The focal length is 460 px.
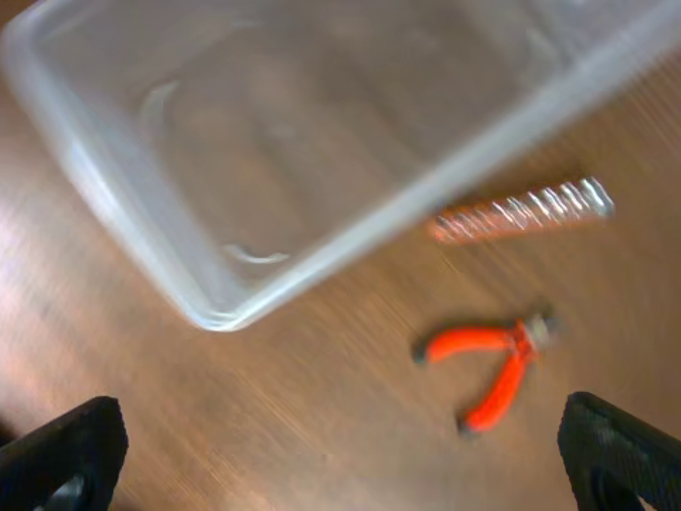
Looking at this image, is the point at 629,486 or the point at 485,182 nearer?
the point at 629,486

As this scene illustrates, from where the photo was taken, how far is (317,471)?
1.085ft

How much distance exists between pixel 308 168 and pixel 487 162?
0.13 m

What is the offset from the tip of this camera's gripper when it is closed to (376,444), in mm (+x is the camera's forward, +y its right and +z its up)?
(236, 26, -103)

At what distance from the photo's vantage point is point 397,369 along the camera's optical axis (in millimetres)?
332

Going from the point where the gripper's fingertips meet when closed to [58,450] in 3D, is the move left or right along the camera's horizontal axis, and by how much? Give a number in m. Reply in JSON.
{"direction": "left", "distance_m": 0.046}

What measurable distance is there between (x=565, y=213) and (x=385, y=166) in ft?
0.45

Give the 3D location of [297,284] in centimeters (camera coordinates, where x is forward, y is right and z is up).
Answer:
(33.0, -3.1, -2.1)

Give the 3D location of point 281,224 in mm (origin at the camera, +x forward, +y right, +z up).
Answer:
(329, -42, 22)

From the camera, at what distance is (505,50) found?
33.3 cm

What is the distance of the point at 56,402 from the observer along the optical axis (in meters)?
0.33

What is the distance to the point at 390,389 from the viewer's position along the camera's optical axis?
0.33 metres

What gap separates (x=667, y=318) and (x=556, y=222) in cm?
11.1

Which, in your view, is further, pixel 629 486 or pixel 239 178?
pixel 239 178

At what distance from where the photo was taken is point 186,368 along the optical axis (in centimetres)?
32.8

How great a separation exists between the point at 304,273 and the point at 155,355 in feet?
0.40

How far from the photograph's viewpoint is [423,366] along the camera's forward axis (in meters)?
0.33

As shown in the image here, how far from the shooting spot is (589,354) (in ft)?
1.10

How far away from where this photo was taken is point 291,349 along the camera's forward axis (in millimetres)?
330

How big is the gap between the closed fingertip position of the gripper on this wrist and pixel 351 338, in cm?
23.7

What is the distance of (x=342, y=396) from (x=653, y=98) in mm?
317

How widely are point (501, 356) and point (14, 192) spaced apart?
366mm

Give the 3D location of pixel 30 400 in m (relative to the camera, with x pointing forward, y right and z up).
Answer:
(0.325, -0.219, -0.103)

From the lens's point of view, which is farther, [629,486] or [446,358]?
[446,358]

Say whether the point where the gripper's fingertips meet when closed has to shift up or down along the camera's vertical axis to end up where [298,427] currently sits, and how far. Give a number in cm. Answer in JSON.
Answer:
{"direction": "down", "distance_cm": 9.0}
